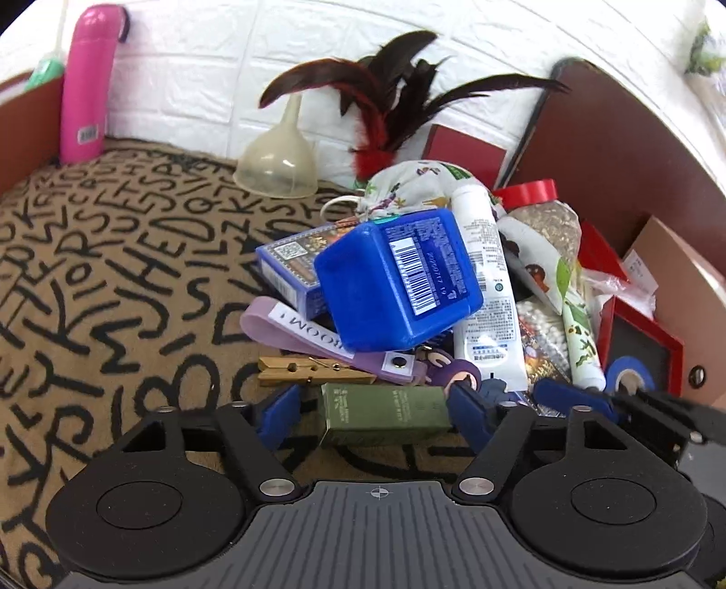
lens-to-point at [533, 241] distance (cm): 23.4
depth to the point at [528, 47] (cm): 25.8
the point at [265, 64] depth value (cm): 28.1
